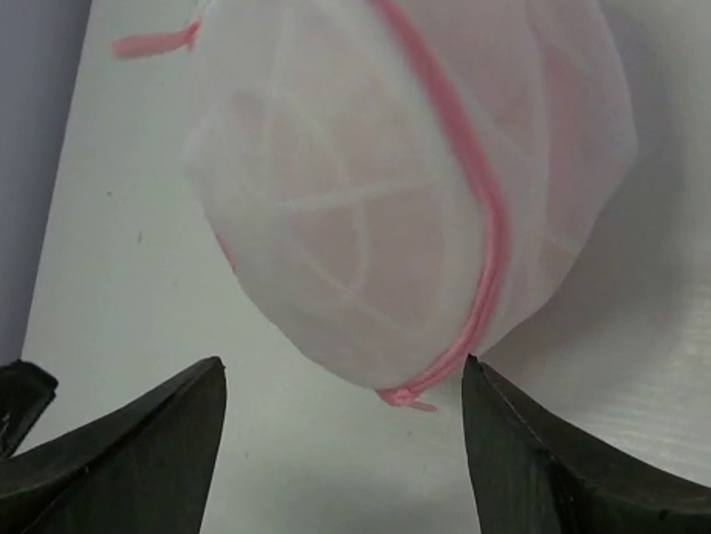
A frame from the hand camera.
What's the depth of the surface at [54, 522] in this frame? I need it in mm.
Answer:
Approximately 68 mm.
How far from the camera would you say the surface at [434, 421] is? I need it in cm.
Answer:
Approximately 30.1 cm.
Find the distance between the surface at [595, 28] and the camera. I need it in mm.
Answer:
The depth is 214 mm.
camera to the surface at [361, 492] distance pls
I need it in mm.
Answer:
About 322 mm.
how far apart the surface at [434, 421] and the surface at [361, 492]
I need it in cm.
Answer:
Approximately 6.1 cm.
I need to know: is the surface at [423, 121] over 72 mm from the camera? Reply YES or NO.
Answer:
YES
